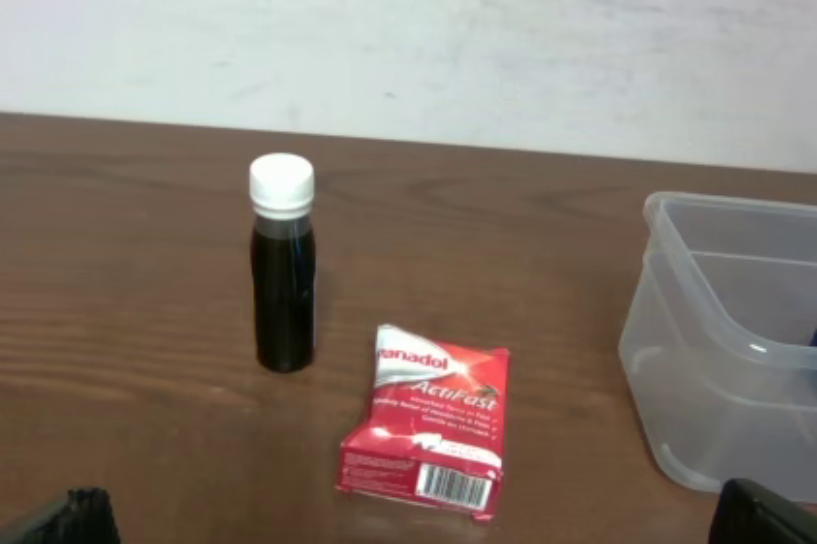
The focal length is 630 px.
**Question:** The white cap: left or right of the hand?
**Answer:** left

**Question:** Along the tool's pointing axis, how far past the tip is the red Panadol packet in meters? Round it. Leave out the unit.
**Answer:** 0.14

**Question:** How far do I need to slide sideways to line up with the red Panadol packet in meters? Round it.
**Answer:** 0.01 to the right

